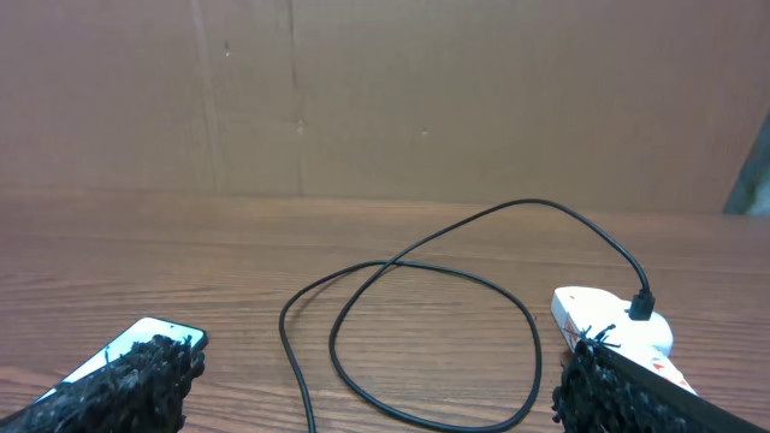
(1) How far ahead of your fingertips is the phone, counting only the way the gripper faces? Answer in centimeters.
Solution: 20.8
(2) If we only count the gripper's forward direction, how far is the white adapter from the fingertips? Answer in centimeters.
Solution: 18.4
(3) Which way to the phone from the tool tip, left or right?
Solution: left
